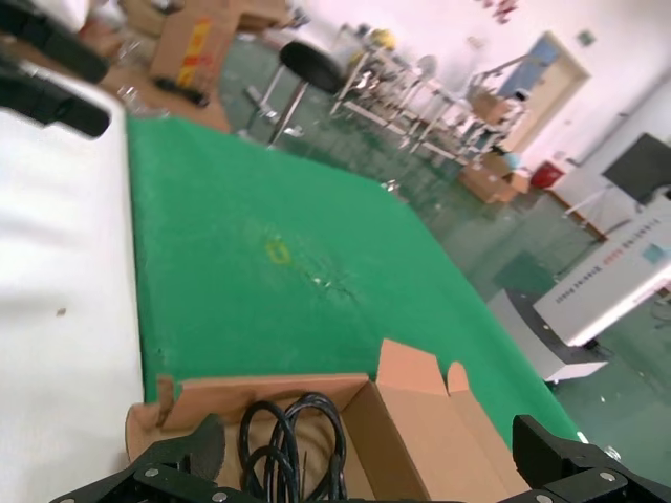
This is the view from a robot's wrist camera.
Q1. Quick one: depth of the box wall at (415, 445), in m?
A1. The box wall at (415, 445) sits about 0.35 m away.

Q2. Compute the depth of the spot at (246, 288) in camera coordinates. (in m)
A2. Its depth is about 0.46 m.

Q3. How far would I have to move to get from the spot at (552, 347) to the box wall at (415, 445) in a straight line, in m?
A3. 2.02 m or so.

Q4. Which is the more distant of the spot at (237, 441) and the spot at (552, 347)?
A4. My answer is the spot at (552, 347).

